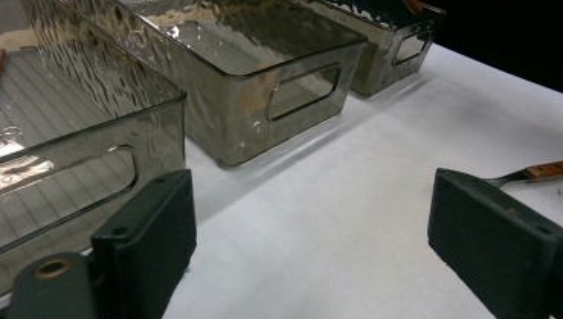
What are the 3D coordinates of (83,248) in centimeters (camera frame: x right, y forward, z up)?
(-10.6, 17.6, -4.7)

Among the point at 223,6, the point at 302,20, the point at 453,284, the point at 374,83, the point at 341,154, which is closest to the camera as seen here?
the point at 453,284

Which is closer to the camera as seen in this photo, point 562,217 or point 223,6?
point 562,217

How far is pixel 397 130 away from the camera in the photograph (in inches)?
12.87

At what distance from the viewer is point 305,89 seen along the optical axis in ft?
1.156

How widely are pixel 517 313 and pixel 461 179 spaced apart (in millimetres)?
34

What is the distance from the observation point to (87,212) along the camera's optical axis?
0.166 meters

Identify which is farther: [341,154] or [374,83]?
[374,83]

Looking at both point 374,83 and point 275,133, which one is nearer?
point 275,133

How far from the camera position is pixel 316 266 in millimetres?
195

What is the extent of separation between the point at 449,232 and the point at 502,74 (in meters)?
0.527

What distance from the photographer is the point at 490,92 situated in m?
0.438

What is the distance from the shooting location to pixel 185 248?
3.66 inches

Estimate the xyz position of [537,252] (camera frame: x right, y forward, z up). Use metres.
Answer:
(0.051, 0.064, -0.018)

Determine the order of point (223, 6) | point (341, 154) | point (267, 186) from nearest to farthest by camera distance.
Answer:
point (267, 186) < point (341, 154) < point (223, 6)

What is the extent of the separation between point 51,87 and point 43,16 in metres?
0.061

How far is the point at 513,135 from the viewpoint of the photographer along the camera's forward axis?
0.359 metres

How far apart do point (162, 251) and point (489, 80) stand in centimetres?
52.7

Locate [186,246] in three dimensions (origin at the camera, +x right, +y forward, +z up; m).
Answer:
(-0.027, 0.094, -0.025)

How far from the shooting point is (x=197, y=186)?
22.9cm

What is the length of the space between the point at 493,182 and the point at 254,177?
0.676ft

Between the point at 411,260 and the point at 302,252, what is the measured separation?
71mm

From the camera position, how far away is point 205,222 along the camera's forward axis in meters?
0.208
